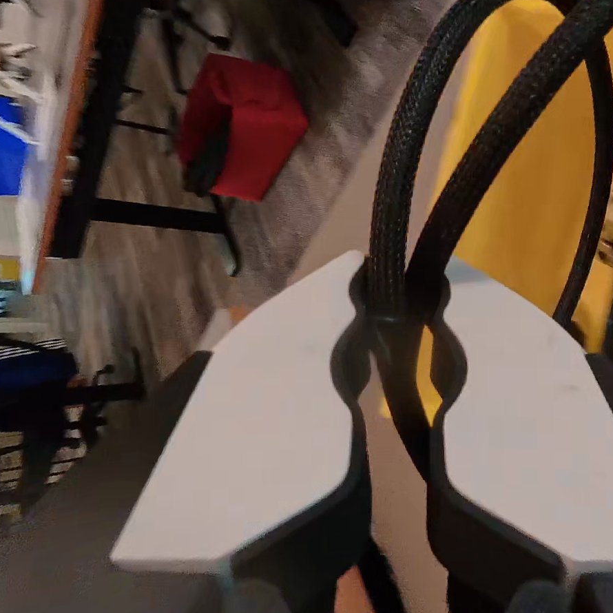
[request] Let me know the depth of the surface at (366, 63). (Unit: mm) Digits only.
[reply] 1640
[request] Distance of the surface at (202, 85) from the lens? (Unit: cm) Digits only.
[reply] 195.3
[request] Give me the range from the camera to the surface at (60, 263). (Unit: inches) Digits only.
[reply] 209.3
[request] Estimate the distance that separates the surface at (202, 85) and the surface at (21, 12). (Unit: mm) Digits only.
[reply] 670
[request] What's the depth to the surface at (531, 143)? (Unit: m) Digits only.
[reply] 0.264
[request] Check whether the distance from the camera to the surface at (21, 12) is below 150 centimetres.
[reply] No
